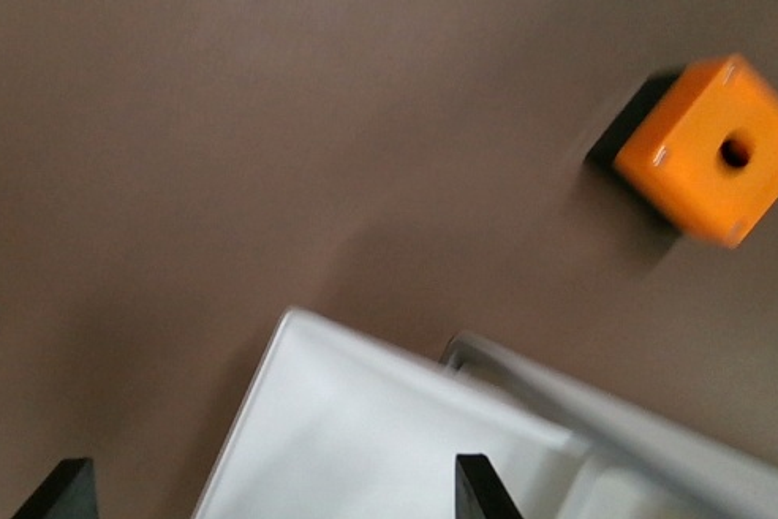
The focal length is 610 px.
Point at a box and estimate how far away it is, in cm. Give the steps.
Pixel: (717, 149)
Opposite edges: (660, 99), (775, 200)
Size in the image = √((775 - 660)² + (200 - 99)²) = 153 px
Physical size ≈ 8.5 cm
Depth = focal length · physical size / size in the image = 610 · 8.5 / 153 = 33.9 cm
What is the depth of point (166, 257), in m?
0.362
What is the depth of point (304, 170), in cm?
36.5
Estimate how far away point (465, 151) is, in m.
0.376
